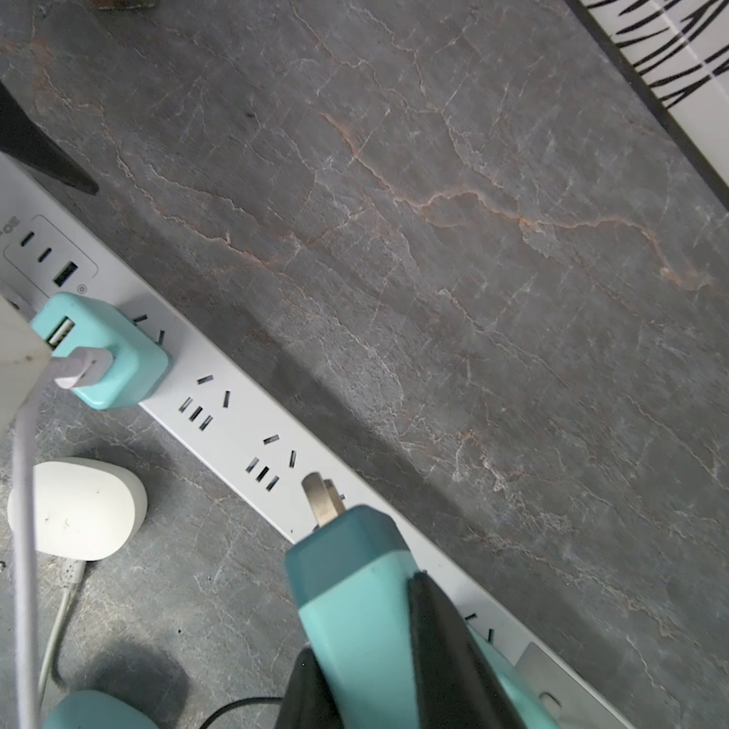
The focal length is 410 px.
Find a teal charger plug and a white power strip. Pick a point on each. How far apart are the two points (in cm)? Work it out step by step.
Teal charger plug: pixel (73, 322), depth ≈ 15.8 cm
White power strip: pixel (214, 408), depth ≈ 19.9 cm
Difference across the image ≈ 5.5 cm
Depth difference = 19.9 - 15.8 = 4.1 cm
Distance = √(difference across the image² + depth difference²) = √(5.5² + 4.1²) = 6.9 cm
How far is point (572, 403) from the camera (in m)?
0.276
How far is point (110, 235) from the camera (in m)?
0.200
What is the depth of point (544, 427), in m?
0.271
